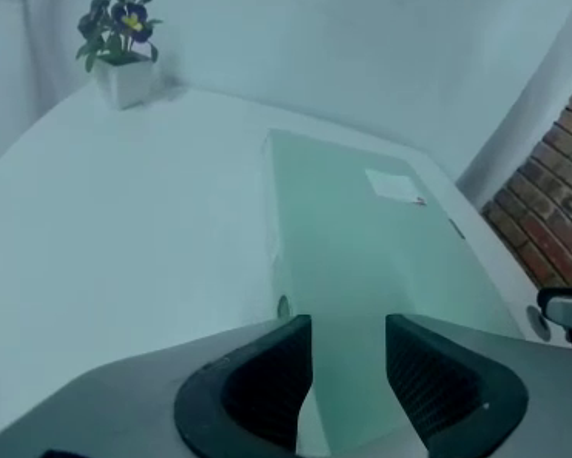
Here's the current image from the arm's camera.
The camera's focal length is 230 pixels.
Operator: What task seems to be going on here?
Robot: A gripper seems to be reaching toward a pale green folder-like object on a white table.
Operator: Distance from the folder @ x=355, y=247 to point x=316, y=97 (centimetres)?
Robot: Roughly 37.4 centimetres.
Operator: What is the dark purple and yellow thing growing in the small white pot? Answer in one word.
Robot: Flower
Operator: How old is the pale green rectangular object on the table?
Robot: Can't tell from the photo
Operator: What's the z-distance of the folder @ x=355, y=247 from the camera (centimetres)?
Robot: It's roughly 18.6 centimetres from the lens.
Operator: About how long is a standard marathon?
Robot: About 42.2 kilometres
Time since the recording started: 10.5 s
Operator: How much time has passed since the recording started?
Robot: 10.5 seconds
